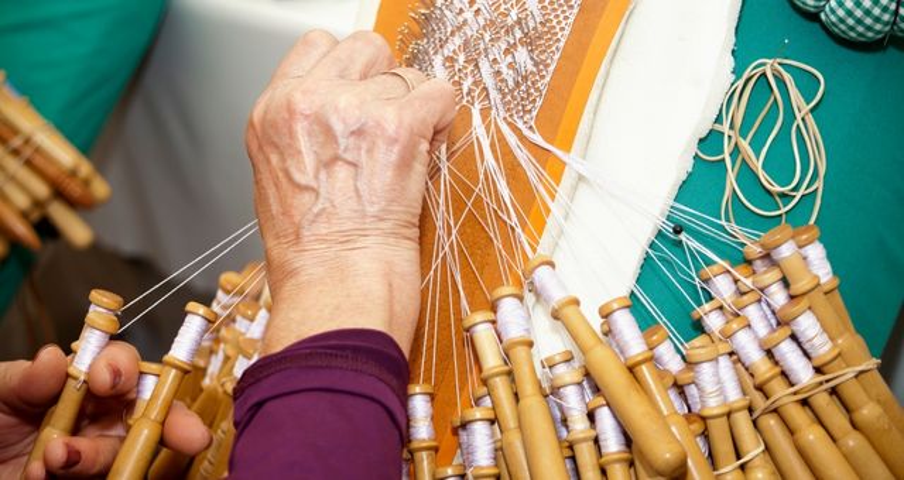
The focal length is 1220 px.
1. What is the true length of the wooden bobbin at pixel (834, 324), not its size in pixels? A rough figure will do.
approx. 0.12 m
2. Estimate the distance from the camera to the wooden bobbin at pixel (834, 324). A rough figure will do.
approx. 0.59 m
